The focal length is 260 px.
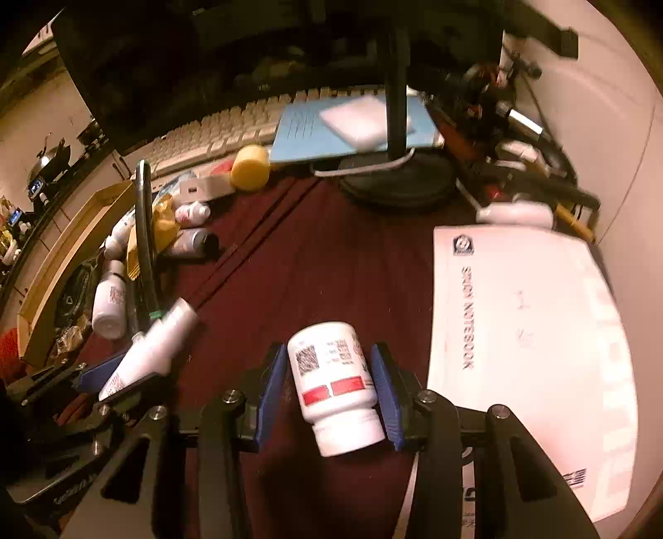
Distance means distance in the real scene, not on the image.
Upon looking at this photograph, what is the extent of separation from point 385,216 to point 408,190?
29 mm

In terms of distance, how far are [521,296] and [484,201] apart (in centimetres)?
8.4

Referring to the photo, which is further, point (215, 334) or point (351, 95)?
point (351, 95)

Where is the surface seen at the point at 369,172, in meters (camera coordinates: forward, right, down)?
(0.199, 0.034, -0.090)

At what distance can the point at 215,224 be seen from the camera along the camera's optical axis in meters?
0.22

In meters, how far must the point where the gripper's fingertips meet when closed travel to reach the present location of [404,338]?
0.04

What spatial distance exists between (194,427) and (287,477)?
63mm

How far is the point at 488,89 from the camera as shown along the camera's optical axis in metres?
0.16

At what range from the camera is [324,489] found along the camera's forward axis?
0.300 feet

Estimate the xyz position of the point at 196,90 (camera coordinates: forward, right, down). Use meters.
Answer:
(0.286, -0.214, -0.308)

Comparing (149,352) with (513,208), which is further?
(513,208)

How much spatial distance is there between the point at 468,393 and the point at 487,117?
0.841ft

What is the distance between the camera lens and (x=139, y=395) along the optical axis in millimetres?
101

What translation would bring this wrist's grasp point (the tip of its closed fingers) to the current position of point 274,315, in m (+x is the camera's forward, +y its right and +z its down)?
(0.025, -0.034, -0.015)

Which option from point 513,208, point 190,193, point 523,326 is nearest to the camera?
point 523,326

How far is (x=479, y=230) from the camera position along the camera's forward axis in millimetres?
156

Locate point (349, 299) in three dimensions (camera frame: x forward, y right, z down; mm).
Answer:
(152, 12, 11)

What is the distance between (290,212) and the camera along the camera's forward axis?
8.27 inches

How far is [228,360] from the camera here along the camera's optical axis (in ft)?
0.46

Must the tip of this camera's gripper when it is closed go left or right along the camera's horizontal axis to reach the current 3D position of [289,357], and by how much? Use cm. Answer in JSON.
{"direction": "left", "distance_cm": 1.9}

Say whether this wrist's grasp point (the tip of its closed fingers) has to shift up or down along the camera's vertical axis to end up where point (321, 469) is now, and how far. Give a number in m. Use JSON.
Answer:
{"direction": "down", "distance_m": 0.054}

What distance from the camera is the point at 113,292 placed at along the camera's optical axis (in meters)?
0.16

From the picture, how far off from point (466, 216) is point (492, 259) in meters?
0.05

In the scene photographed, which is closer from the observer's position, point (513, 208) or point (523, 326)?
point (523, 326)

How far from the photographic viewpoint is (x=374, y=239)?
0.18 m

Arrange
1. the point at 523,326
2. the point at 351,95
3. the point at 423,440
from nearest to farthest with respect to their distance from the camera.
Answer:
1. the point at 423,440
2. the point at 523,326
3. the point at 351,95

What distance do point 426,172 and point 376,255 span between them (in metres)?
0.09
